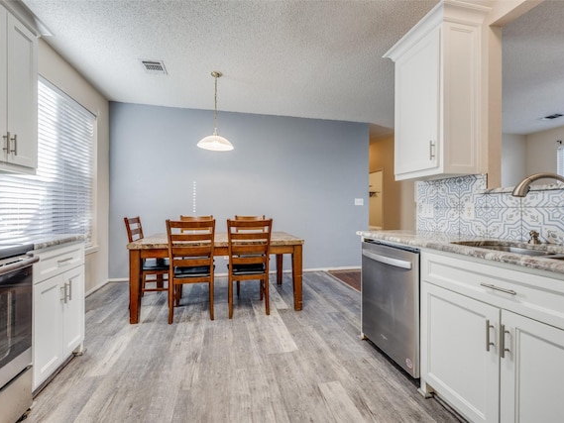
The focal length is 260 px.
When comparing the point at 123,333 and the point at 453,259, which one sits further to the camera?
the point at 123,333

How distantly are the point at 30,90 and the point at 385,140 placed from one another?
591 centimetres

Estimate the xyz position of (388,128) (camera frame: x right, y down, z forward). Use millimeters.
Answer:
(1979, -1559, 4957)

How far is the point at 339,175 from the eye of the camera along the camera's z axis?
4.52 m

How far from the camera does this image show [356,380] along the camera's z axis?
1638 millimetres

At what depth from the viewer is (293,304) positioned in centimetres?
286

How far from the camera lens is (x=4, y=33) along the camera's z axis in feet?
5.00

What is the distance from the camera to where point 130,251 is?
2.41 metres

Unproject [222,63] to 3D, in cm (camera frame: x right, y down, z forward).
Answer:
(-62, -152, 270)

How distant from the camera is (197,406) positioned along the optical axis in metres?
1.41

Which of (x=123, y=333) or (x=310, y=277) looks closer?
(x=123, y=333)

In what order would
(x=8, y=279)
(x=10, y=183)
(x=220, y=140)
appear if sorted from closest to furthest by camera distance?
1. (x=8, y=279)
2. (x=10, y=183)
3. (x=220, y=140)

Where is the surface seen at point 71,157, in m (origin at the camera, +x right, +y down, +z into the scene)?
(-2.35, -0.61, 2.89)

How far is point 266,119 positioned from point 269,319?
3.02 m

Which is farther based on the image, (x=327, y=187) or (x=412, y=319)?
(x=327, y=187)

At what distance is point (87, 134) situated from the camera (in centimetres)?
322

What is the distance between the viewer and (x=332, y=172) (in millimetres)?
4488

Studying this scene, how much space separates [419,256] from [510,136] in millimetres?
6442

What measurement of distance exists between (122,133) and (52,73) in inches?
50.5

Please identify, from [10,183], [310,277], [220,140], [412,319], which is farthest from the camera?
[310,277]

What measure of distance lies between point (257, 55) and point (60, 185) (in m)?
2.41

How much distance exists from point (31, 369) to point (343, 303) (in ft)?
8.41

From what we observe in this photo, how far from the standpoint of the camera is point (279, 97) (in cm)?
353
